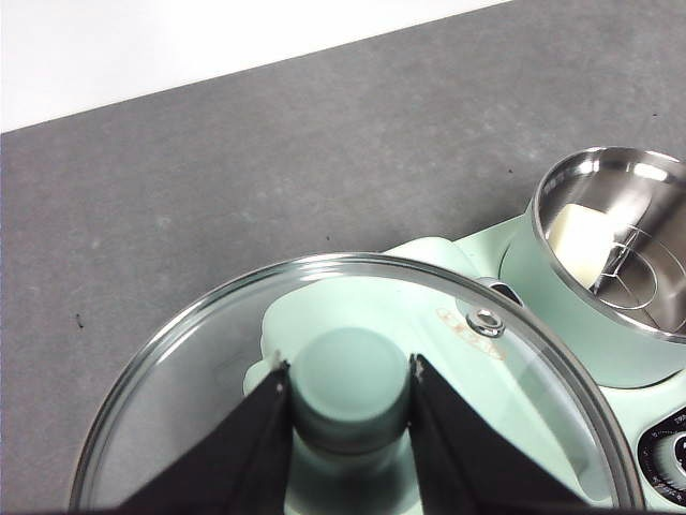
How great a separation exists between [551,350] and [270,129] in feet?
1.540

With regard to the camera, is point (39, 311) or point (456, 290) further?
point (39, 311)

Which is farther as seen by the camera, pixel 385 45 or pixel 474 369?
pixel 385 45

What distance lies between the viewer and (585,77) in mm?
640

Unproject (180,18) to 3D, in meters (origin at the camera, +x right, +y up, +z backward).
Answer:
(-0.186, 0.261, -0.534)

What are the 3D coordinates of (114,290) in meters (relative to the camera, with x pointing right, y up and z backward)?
(-0.212, -0.029, -0.439)

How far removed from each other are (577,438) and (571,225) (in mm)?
226

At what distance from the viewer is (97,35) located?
0.507 meters

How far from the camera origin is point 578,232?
1.116ft

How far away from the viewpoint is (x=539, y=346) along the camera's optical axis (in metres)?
0.163

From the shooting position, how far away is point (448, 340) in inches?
6.48

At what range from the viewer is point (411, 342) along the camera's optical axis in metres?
0.163

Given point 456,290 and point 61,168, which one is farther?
point 61,168

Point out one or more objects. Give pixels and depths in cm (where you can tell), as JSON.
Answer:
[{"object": "steamer", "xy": [615, 252]}, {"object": "glass lid", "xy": [355, 376]}, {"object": "smooth cream-white bun", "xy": [582, 244], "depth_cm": 33.7}]

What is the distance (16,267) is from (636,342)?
1.650ft

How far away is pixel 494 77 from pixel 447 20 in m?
0.137

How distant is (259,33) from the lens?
0.594 metres

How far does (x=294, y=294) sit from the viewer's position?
17.5 centimetres
